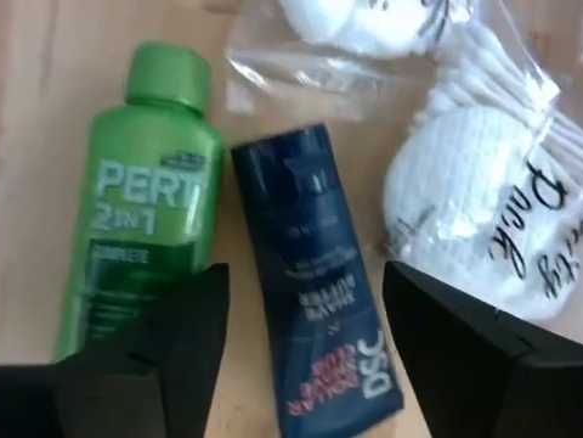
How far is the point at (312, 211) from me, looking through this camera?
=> 4.2 inches.
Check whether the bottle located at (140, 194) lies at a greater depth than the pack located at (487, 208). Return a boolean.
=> False
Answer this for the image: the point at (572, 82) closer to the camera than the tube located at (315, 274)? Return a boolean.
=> False
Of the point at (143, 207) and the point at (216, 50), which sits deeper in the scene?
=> The point at (216, 50).
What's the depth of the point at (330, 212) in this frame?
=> 4.3 inches.
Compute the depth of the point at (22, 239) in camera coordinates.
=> 4.5 inches.
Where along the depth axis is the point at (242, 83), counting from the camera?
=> 5.0 inches.
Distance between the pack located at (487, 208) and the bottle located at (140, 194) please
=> 3.9 inches.
